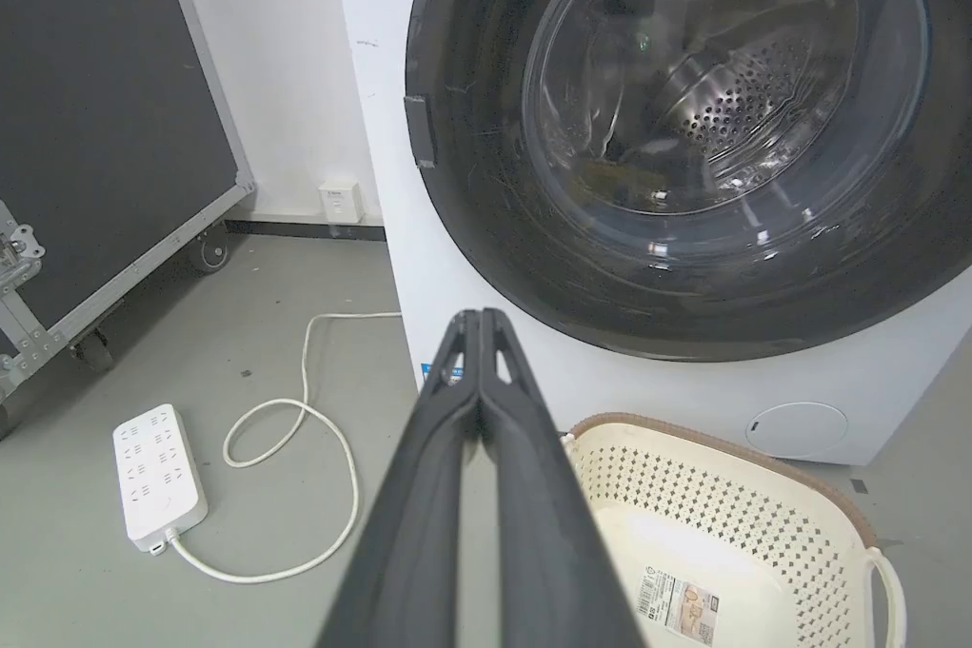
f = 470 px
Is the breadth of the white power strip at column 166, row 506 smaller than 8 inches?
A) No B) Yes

B

